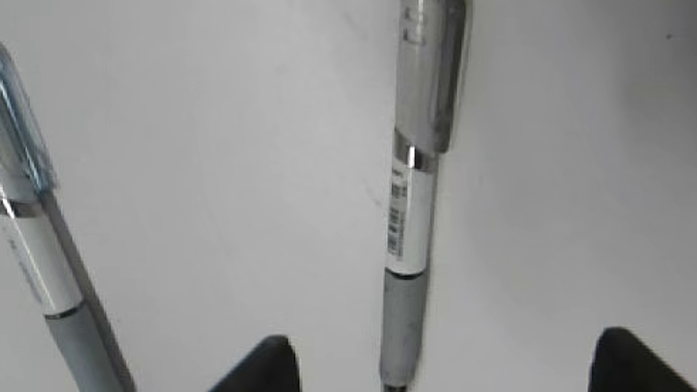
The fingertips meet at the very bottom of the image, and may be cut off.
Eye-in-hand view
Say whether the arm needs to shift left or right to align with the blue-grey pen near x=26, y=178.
left

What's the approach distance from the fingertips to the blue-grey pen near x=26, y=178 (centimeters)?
8

